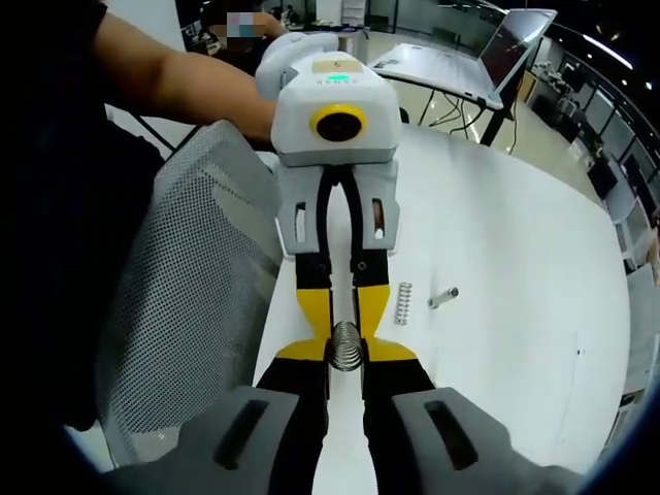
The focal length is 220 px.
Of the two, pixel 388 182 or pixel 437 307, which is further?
pixel 437 307

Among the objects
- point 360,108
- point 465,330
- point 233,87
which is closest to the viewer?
point 360,108

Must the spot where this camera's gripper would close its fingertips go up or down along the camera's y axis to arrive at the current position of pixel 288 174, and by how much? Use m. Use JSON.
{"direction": "up", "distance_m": 0.107}

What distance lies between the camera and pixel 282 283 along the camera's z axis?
0.27m

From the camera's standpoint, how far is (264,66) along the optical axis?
8.7cm

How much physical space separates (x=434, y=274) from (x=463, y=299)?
0.181 ft

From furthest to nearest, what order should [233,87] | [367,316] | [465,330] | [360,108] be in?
[465,330]
[233,87]
[367,316]
[360,108]

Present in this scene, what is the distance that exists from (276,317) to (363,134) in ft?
0.74

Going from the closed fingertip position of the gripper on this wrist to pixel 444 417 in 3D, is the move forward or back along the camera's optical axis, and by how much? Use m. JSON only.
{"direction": "back", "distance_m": 0.083}

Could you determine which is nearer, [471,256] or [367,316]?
[367,316]

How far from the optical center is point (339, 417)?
193 mm

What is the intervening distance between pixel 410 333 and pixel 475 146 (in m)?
0.45

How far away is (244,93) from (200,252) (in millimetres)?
185

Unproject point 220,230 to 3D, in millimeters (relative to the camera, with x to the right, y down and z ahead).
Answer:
(-133, -16, 222)

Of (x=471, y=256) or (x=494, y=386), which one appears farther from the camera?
(x=471, y=256)

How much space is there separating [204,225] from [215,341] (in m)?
0.13

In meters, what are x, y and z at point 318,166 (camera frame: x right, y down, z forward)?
(-0.013, -0.051, 0.135)

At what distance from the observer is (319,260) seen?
0.433ft

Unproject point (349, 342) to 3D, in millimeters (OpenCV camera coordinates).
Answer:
(6, 56, 116)

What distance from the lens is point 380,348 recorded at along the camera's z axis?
94 millimetres

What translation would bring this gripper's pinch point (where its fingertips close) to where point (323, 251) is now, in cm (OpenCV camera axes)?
(-1.3, -5.8, 1.2)

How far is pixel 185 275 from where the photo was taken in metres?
0.18

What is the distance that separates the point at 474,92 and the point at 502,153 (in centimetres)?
23.8

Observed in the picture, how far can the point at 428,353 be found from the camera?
22.6 centimetres

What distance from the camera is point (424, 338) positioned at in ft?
0.77

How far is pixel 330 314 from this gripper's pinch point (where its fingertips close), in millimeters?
22

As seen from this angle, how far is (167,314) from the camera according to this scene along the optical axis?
0.15 metres
